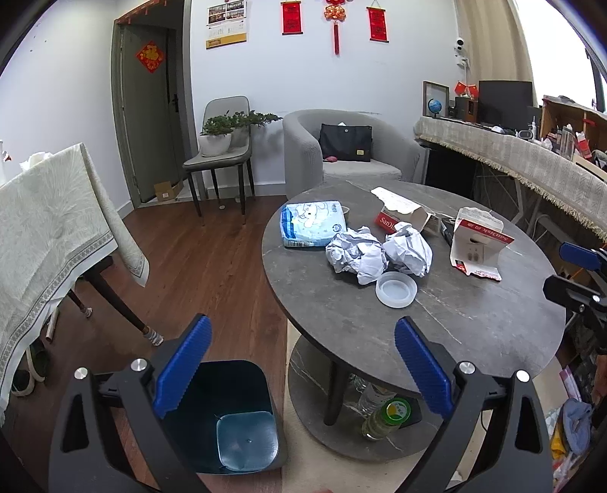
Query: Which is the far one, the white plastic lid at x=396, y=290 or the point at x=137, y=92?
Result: It's the point at x=137, y=92.
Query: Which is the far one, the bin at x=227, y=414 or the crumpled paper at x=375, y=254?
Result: It's the bin.
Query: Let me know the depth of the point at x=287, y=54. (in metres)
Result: 1.236 metres from the camera.
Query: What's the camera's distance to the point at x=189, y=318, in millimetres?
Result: 816 millimetres from the camera.
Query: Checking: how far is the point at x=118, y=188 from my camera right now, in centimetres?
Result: That's 163.0 centimetres.
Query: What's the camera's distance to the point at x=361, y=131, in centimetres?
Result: Roughly 125.7 centimetres.
